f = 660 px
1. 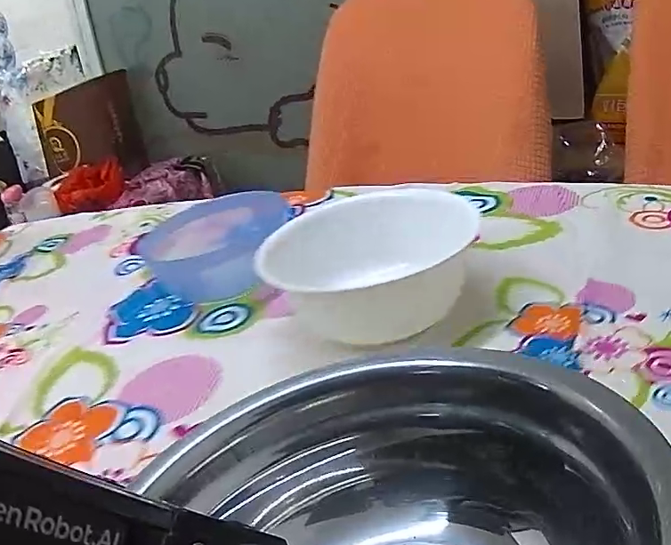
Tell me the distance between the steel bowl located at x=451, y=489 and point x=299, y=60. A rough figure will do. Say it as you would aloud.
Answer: one hundred fifty-seven centimetres
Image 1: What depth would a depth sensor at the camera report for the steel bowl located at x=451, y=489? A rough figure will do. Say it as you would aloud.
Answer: sixteen centimetres
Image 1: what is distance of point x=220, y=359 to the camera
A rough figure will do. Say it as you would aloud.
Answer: thirty-seven centimetres
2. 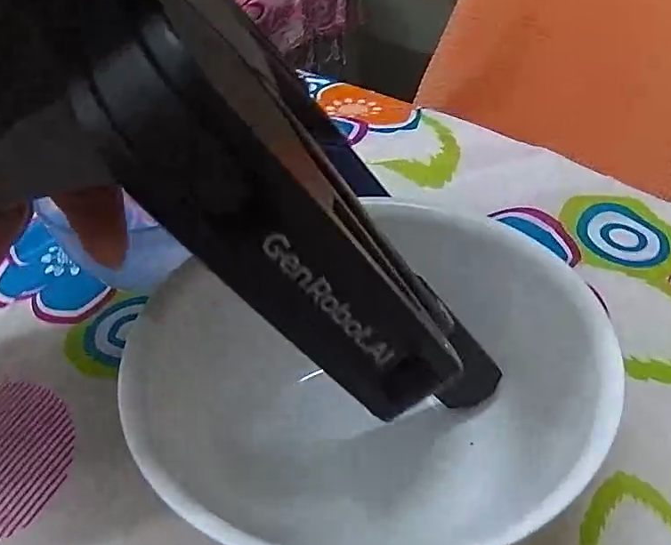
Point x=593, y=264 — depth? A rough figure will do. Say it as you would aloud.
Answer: twenty-five centimetres
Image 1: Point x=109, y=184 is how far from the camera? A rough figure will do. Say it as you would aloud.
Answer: one hundred sixty-three centimetres
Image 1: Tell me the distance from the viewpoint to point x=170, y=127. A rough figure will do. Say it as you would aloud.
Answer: one hundred eighty-six centimetres
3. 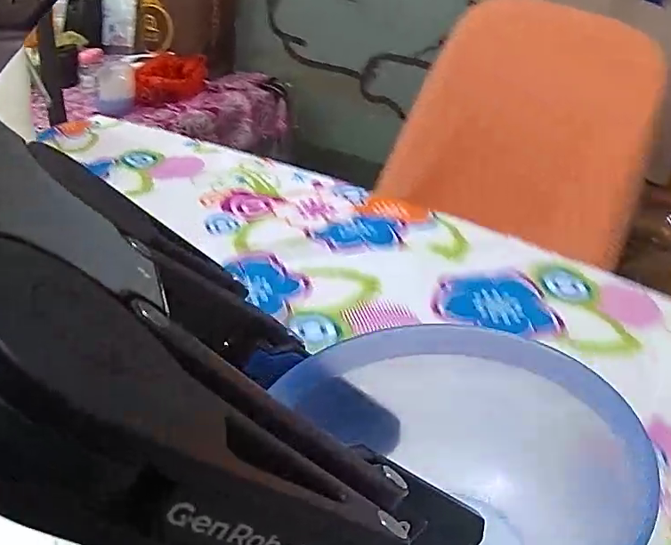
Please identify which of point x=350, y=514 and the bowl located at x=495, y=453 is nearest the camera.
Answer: point x=350, y=514
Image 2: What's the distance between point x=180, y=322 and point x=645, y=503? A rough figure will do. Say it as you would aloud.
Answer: fourteen centimetres
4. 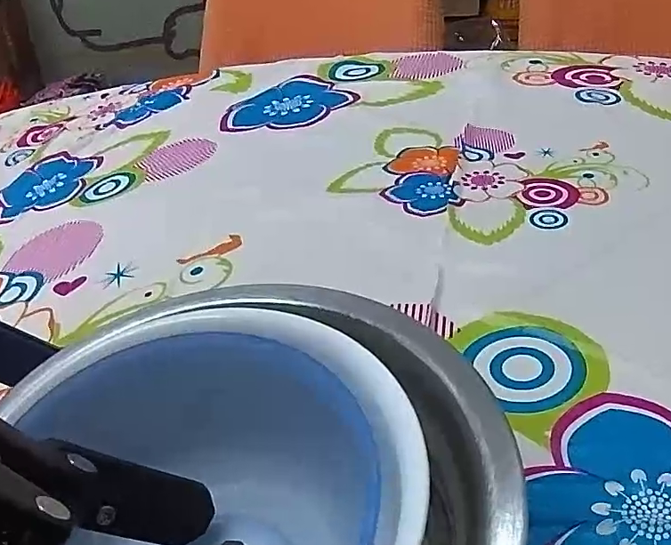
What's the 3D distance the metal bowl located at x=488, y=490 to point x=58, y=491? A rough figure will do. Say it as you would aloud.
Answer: nine centimetres
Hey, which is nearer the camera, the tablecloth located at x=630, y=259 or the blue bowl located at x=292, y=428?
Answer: the blue bowl
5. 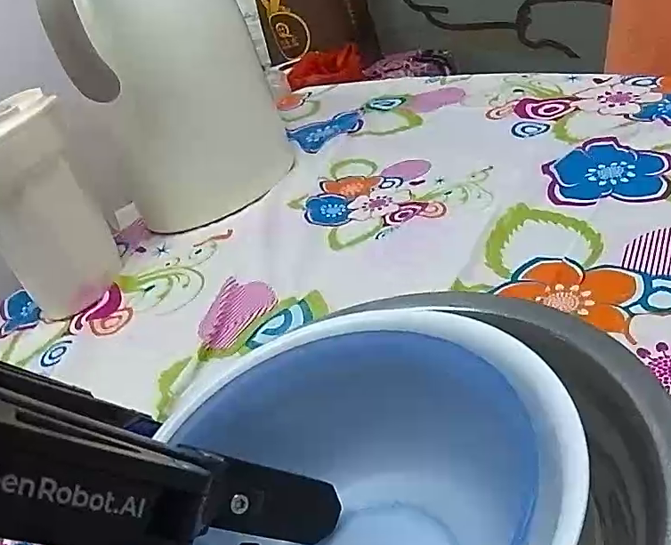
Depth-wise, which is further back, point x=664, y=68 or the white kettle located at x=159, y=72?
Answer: point x=664, y=68
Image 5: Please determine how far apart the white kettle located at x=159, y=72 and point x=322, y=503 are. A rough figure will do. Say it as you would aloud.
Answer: thirty-six centimetres
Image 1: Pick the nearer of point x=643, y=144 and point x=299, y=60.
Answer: point x=643, y=144
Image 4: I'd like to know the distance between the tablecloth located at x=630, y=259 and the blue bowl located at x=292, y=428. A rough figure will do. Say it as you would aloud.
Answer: sixteen centimetres
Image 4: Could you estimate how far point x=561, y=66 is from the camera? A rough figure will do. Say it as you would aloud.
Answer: forty-four centimetres
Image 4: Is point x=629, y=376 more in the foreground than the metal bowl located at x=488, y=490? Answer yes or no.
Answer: no
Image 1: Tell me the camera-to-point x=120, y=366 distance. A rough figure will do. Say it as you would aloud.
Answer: thirty-nine centimetres
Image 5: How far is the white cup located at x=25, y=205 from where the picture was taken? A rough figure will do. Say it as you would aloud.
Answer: forty centimetres
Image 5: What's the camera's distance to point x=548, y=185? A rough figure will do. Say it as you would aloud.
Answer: thirty-eight centimetres
